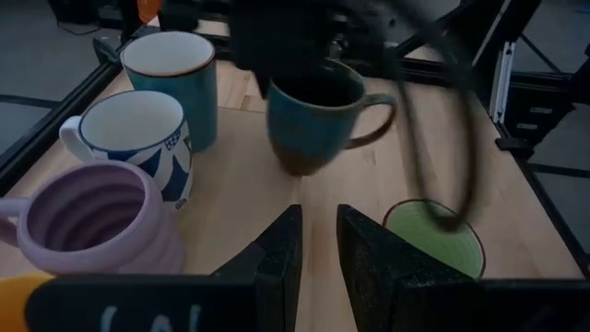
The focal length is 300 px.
Operator: In the horizontal range covered by the white patterned mug seen at (130, 130) and the teal mug seen at (308, 106), is the white patterned mug seen at (130, 130) at the left or right end?
1. left
2. right
Robot: 1
Operator: Pushing the white patterned mug seen at (130, 130) from its right side in the image, would it travel toward the middle or the edge of the photo?
1. the middle
2. the edge
Robot: 2
Operator: Listing them left to right as the camera sees them, which should I name first, the teal mug seen at (308, 106) or the purple mug seen at (95, 226)?
1. the teal mug
2. the purple mug
Robot: 2
